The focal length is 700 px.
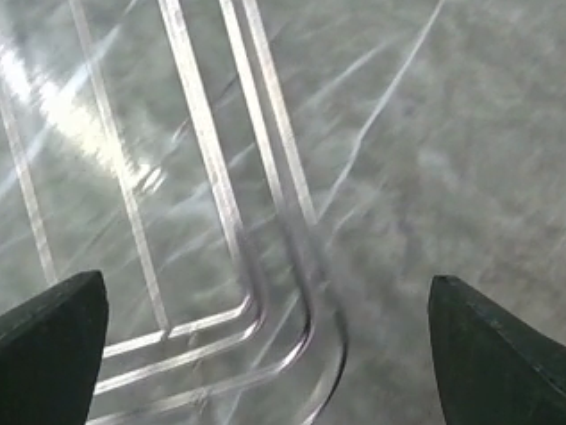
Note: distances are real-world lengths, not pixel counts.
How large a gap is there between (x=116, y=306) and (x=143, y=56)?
0.090 metres

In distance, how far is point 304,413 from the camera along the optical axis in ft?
0.840

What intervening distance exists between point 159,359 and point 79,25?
123mm

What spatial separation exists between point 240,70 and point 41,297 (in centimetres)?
14.9

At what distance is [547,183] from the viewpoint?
269mm

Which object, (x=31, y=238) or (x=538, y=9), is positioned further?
(x=538, y=9)

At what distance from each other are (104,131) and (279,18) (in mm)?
76

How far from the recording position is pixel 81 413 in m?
0.134

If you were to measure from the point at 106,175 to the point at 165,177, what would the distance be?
0.068 feet

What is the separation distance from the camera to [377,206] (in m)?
0.261

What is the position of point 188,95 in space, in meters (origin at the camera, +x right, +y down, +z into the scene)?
(-0.034, -0.042, 0.255)

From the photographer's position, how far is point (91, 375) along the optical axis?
0.461ft

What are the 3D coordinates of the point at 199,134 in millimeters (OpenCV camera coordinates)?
(-30, -28, 255)

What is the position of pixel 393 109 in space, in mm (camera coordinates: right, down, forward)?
(42, -39, 263)

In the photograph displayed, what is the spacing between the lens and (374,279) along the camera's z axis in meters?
0.260

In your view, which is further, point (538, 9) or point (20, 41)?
point (538, 9)

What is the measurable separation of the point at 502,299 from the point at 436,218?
1.57 inches

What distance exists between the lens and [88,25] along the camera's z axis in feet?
0.828

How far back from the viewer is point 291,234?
0.258 m

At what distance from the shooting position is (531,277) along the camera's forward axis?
0.875 ft
